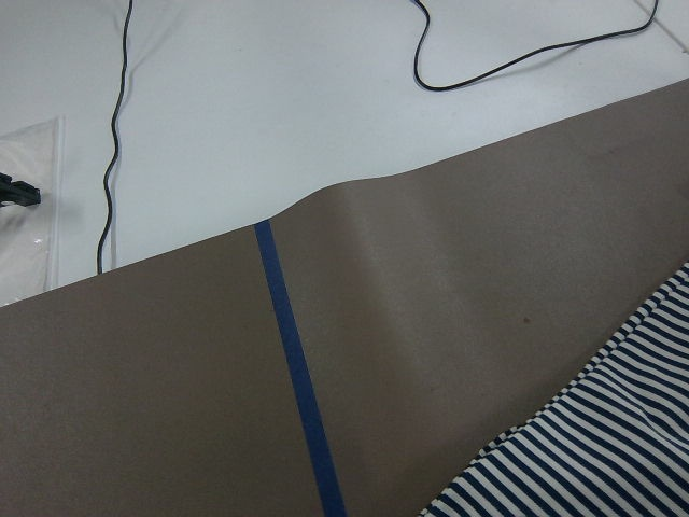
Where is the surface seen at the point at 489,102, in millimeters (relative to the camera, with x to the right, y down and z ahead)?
(137, -150, 475)

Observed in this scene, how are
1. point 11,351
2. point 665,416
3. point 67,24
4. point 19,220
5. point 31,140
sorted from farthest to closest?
1. point 67,24
2. point 31,140
3. point 19,220
4. point 11,351
5. point 665,416

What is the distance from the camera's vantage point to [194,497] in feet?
0.79

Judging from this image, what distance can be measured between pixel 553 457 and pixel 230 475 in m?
0.15

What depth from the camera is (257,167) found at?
0.48 metres

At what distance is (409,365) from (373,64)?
374 mm

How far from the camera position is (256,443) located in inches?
9.81

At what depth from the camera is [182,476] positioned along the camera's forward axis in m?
0.25

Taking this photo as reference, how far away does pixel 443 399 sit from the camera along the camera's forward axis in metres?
0.25

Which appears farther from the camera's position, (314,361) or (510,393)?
(314,361)

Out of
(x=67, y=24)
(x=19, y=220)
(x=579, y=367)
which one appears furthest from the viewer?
(x=67, y=24)

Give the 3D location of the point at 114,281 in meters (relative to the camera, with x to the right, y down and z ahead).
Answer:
(-0.143, 0.013, 0.310)

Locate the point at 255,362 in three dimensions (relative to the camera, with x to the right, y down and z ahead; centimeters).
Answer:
(-4.8, 5.5, 27.0)

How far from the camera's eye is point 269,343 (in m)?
0.27

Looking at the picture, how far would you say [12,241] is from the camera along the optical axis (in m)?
0.48

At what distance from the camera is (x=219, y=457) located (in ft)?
0.82

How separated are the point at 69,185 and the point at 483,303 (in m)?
0.44

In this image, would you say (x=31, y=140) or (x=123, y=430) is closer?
(x=123, y=430)

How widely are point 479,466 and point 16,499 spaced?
23.1 centimetres

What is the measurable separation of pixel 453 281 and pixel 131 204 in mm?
342

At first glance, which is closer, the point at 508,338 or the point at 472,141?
the point at 508,338

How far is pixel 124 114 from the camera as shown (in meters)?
0.55

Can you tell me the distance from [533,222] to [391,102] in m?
0.26
